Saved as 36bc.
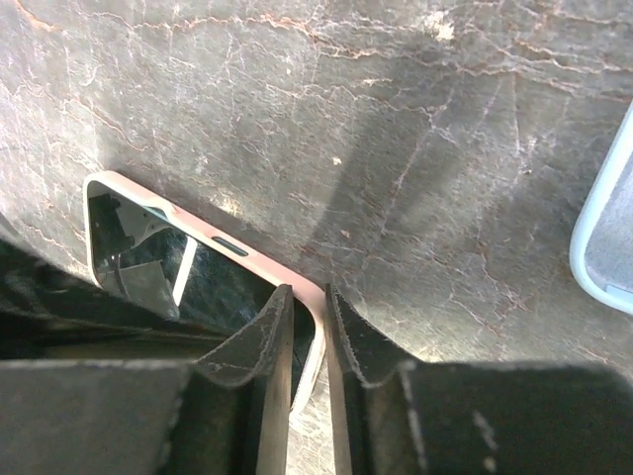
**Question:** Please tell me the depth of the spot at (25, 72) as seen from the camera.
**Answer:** 0.219 m

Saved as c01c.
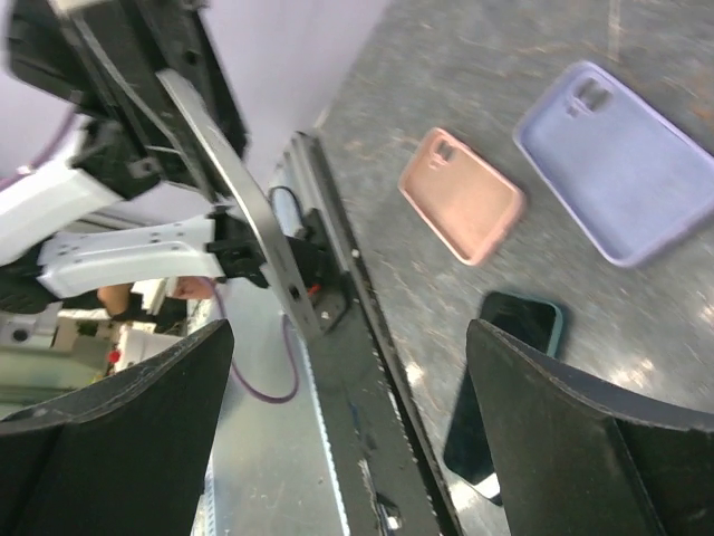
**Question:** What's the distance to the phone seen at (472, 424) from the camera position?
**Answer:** 0.332 m

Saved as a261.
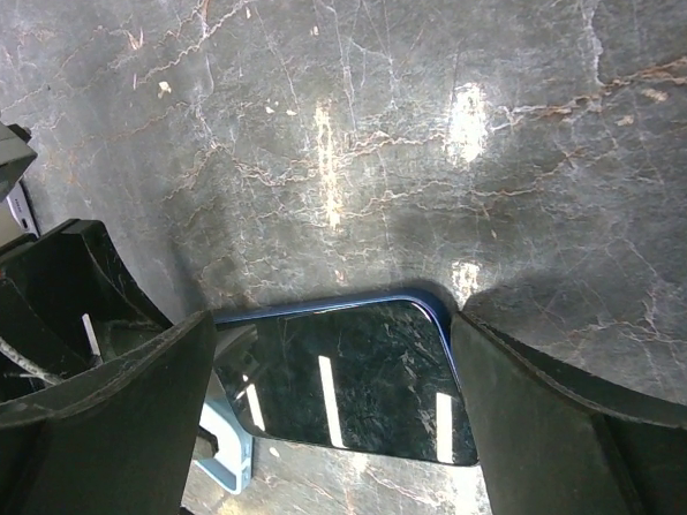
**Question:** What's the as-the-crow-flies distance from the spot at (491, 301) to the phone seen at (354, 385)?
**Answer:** 0.073 m

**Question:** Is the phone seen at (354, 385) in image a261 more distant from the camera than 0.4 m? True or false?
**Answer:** False

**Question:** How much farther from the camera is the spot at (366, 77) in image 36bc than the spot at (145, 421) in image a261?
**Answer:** 0.022 m

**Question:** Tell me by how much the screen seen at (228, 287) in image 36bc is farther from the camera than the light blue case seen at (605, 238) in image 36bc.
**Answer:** 0.077 m

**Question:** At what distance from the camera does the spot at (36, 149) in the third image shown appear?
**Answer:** 0.304 m

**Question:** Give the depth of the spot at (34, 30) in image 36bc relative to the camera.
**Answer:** 0.200 m

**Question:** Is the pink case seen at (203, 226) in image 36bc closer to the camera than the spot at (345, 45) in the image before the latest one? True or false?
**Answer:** True

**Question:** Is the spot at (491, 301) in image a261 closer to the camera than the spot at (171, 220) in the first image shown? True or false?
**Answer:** True

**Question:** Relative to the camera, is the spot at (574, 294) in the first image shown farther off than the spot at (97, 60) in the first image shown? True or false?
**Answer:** False

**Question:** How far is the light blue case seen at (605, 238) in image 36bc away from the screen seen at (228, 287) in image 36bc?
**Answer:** 0.137 m

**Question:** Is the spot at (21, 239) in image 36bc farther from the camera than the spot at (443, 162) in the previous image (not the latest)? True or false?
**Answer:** False

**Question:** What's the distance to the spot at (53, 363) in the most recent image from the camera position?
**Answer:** 0.184 m

